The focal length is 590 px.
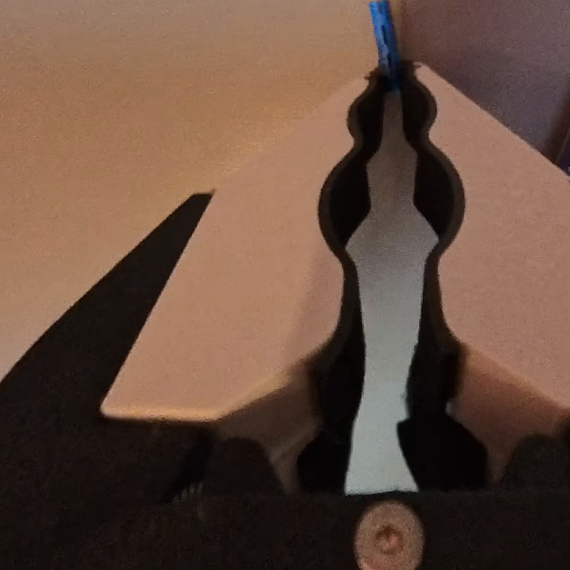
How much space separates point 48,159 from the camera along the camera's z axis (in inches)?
6.61

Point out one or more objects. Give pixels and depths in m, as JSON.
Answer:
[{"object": "small blue pin", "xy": [384, 37], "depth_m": 0.136}]

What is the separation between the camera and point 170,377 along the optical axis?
0.076 metres

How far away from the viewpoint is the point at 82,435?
74 millimetres

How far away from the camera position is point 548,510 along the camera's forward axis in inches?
2.18

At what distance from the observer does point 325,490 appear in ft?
0.577

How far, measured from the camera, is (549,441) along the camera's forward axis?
0.204 ft
